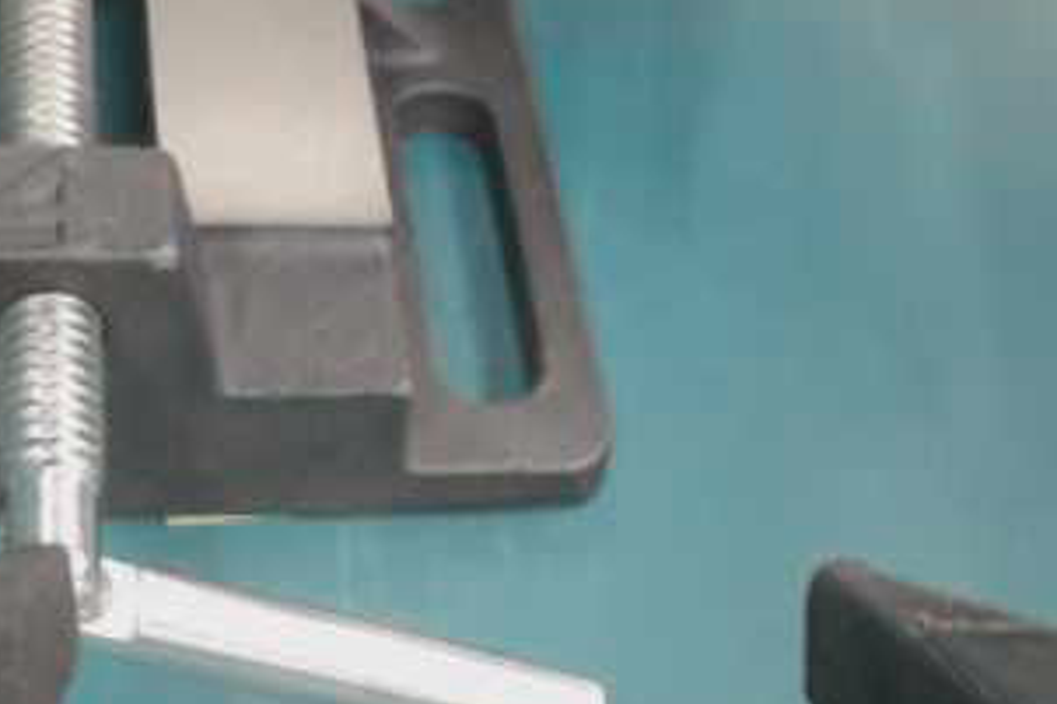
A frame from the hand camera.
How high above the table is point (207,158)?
2.8 centimeters

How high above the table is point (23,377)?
4.4 centimeters

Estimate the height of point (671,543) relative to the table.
0.0 centimeters

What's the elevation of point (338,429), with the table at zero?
1.8 centimeters

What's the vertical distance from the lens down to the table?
25.4 centimeters

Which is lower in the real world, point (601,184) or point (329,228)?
point (601,184)

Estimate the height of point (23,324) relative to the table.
4.4 centimeters

